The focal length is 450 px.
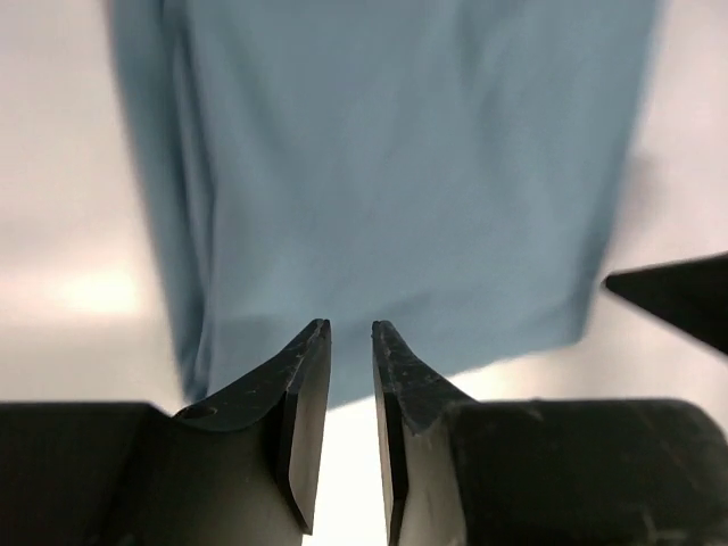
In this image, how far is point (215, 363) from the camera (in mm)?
201

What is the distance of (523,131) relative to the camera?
25.7cm

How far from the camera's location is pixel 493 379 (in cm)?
30.1

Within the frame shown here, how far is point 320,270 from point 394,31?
116mm

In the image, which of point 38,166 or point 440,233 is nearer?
point 38,166

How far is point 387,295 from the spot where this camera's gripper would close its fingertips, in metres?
0.091

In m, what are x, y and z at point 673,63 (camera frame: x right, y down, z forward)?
(0.218, -0.154, 0.314)

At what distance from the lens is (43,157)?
0.153m

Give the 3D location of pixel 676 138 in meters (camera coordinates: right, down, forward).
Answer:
(0.238, -0.109, 0.339)

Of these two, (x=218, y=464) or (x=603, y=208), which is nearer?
(x=218, y=464)

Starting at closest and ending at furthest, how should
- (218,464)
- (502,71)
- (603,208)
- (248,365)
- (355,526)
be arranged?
(218,464)
(248,365)
(502,71)
(355,526)
(603,208)

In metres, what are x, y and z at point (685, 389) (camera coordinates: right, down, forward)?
(0.331, 0.115, 0.458)

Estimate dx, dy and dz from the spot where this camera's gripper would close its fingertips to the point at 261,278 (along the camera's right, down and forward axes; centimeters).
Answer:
(-4.2, -1.7, 5.3)

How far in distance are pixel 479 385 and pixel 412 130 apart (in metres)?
0.171

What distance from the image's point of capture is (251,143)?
18.5cm

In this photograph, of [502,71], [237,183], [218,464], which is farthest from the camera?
[502,71]

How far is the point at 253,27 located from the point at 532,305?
232 millimetres

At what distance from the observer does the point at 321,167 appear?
0.203 metres

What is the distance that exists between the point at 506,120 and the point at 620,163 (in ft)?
0.385

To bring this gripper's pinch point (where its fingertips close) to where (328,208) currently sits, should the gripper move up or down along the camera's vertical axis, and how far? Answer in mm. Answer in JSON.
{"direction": "up", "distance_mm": 49}

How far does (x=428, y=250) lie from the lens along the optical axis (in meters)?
0.244

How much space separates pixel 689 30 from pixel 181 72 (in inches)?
13.67

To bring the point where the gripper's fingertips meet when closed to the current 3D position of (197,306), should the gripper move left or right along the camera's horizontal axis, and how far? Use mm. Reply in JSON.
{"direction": "left", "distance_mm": 67}

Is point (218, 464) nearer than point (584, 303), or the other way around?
point (218, 464)

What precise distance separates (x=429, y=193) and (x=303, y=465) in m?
0.172

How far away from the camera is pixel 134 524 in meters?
0.034

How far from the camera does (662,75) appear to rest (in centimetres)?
31.0
